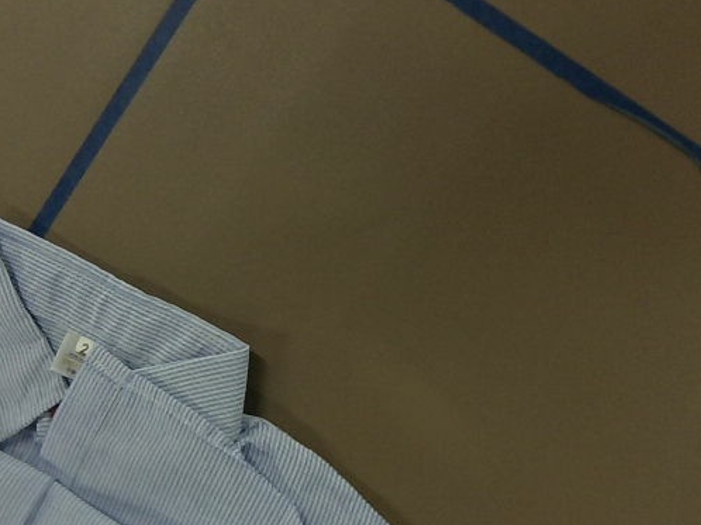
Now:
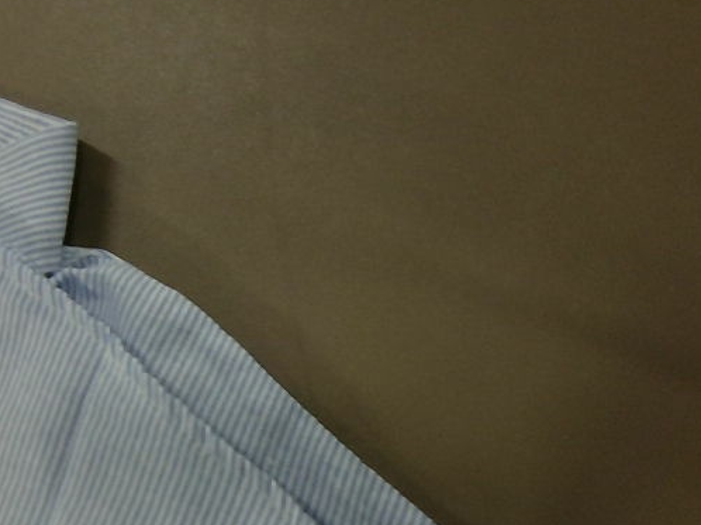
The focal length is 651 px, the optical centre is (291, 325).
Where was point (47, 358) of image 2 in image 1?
[238, 492]
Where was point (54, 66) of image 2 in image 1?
[225, 296]
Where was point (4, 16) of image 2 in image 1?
[187, 255]
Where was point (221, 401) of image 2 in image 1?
[342, 519]
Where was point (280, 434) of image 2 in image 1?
out of view
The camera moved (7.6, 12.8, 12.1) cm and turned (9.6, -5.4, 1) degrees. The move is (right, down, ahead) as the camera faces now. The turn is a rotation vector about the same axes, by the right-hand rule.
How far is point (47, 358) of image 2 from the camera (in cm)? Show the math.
Match in image 1: (238, 492)
Lens distortion: small
With the camera's turn undone = (238, 492) rotated by (-9.6, 5.4, -1) degrees = (302, 614)
Disparity in y = 614 − 358 = 256 px
Pixels from centre = 614 − 325 = 289 px
Depth = (focal length × move down − pixels from centre × move ahead) ÷ disparity = (651 × 12.8 − 289 × 12.1) ÷ 256 = (8332.8 − 3496.9) ÷ 256 = 4835.9 ÷ 256 = 18.9 cm
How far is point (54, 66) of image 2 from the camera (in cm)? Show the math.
Match in image 1: (225, 296)
Lens distortion: small
With the camera's turn undone = (225, 296) rotated by (-9.6, 5.4, -1) degrees = (287, 406)
Disparity in y = 406 − 66 = 340 px
Pixels from centre = 406 − 325 = 81 px
Depth = (focal length × move down − pixels from centre × move ahead) ÷ disparity = (651 × 12.8 − 81 × 12.1) ÷ 340 = (8332.8 − 980.1) ÷ 340 = 7352.7 ÷ 340 = 21.6 cm
